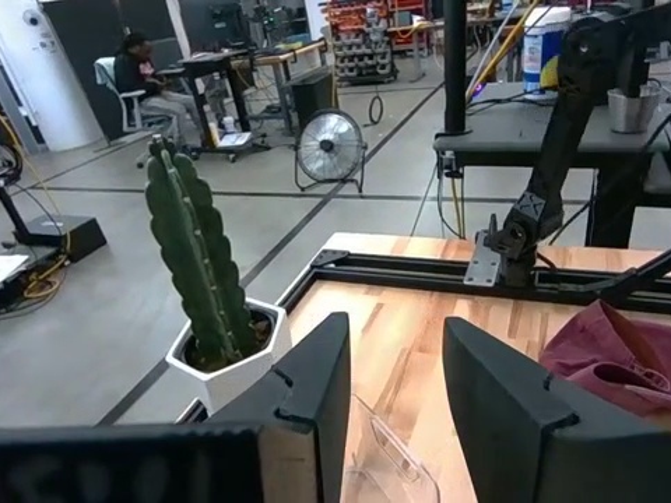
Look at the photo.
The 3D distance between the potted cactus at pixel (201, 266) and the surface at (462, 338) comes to forty-one centimetres.
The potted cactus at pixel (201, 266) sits forty-seven centimetres from the camera.
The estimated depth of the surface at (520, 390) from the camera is seven centimetres.
